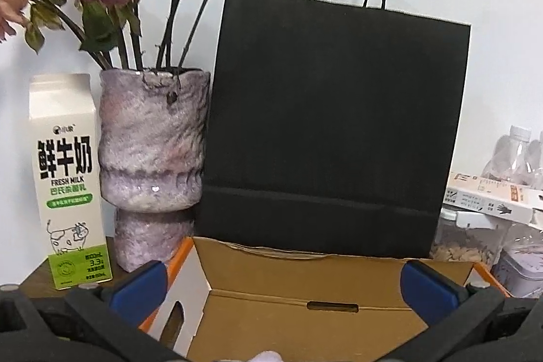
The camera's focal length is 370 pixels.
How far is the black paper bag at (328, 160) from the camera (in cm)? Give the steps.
True size ≈ 25.5 cm
Edges: (317, 252), (347, 5)
Apparent size = sqrt((347 - 317)^2 + (252 - 5)^2) = 249 px
Distance = focal length * true size / apparent size = 370 * 25.5 / 249 = 37.9 cm
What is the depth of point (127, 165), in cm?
34.4
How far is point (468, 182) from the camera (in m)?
0.404
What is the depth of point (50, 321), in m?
0.076
